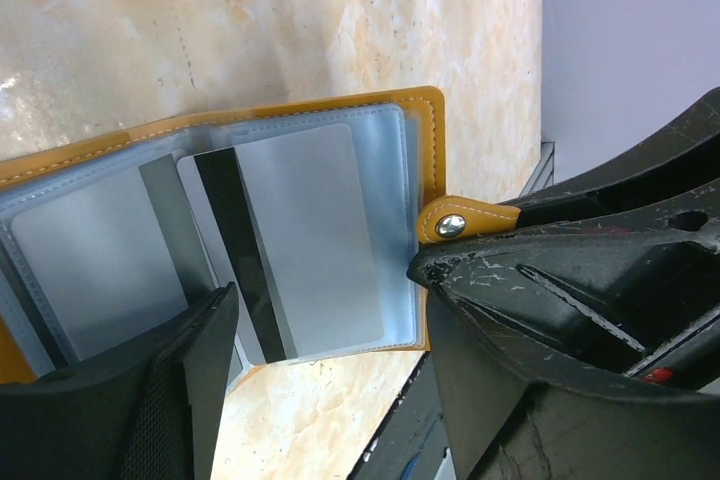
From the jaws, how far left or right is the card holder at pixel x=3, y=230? 75 mm to the left
